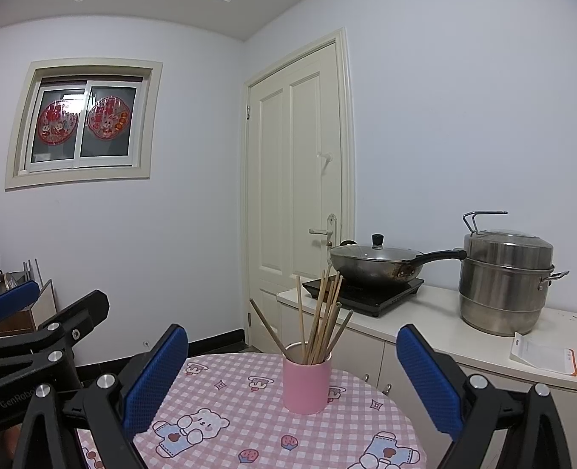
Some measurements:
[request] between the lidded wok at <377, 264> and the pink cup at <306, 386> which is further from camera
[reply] the lidded wok
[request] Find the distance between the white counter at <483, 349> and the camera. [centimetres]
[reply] 40.2 cm
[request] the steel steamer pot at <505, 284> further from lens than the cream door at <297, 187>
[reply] no
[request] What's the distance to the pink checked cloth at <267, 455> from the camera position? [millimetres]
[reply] 272 mm
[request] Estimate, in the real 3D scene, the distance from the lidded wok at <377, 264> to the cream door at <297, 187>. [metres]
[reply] 0.860 m
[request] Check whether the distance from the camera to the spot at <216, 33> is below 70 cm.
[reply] no
